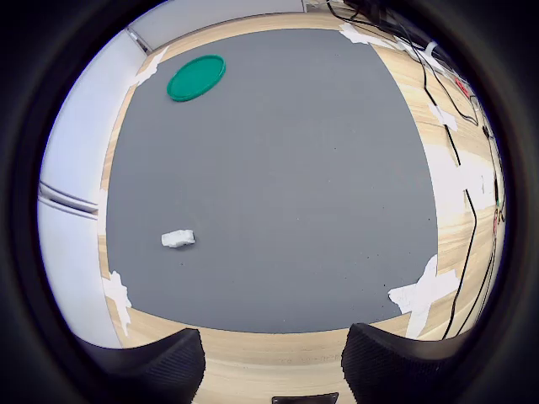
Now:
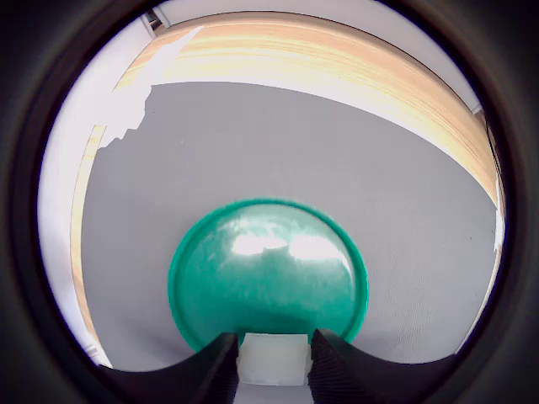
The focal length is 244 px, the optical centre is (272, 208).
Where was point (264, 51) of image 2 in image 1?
[193, 41]
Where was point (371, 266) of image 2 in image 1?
[226, 57]
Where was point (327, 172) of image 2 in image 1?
[210, 51]
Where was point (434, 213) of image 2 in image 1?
[251, 42]
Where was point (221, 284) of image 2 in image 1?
[184, 76]
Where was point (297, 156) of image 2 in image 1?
[202, 52]
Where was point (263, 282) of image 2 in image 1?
[194, 70]
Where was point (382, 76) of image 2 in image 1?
[231, 28]
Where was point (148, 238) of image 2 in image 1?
[162, 85]
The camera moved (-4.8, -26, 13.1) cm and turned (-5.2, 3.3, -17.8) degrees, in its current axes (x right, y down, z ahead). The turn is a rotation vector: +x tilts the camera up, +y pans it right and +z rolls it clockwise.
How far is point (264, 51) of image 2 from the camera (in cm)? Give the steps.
In image 1: (193, 41)
Lens distortion: too large to triangulate
Depth ≈ 10.7 cm
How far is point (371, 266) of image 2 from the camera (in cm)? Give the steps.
In image 1: (226, 57)
Lens distortion: too large to triangulate
Depth ≈ 9.1 cm
